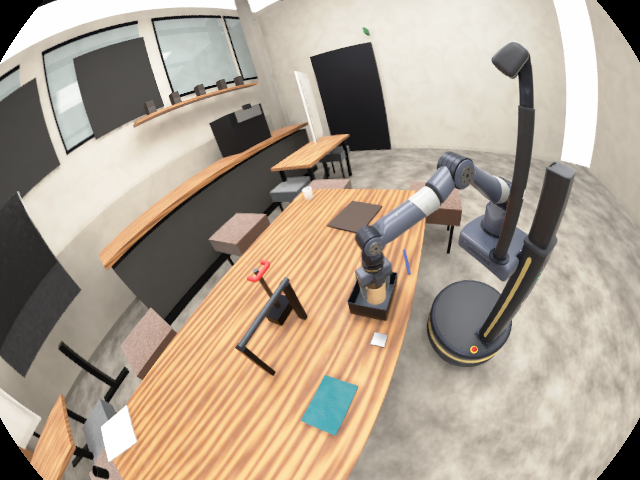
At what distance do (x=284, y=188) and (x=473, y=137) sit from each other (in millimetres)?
4010

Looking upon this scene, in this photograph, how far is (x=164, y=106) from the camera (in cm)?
237.8

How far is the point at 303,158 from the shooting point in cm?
269.7

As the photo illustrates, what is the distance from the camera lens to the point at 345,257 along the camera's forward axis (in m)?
1.08

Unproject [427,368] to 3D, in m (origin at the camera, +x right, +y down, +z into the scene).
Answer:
(0.696, 0.832, 1.143)

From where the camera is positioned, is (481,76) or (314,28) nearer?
(481,76)

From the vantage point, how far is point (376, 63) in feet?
10.99

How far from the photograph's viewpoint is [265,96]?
12.152 ft

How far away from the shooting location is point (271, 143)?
311.7 centimetres

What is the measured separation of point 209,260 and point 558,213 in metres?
2.96

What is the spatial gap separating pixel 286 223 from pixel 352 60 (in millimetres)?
4177

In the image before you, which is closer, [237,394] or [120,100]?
[237,394]

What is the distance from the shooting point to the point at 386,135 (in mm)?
4302

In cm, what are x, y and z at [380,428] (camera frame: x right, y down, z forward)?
(35.5, 110.5, 92.7)

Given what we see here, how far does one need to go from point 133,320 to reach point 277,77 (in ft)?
19.05

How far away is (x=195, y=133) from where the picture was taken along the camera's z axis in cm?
300.9

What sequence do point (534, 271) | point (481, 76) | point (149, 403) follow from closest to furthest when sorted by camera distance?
point (534, 271), point (149, 403), point (481, 76)

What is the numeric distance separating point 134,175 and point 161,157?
0.52 meters

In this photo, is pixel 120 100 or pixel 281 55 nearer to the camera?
pixel 120 100

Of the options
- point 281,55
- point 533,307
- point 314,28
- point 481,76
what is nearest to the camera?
point 533,307

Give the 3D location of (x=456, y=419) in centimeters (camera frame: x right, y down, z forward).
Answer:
(80.2, 105.5, 81.1)

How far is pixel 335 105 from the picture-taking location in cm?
430.8

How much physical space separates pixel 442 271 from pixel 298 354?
152.0 cm
